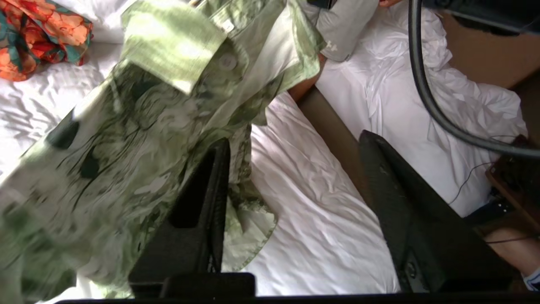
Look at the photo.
Which lies at a shorter distance from the camera: the point at [506, 104] or the point at [457, 150]?
=> the point at [457, 150]
whether the point at [366, 75] is farther from the viewer than the point at [31, 101]
=> yes
please estimate depth for the point at [399, 107]
=> about 123 centimeters
the depth at the point at [486, 114]?
=> about 142 centimeters
So how far away from us is the point at [526, 62] in this picture?
=> about 188 centimeters
Roughly how far is the point at [506, 104] from the point at [366, 75] in the actual scene?
=> about 90 centimeters
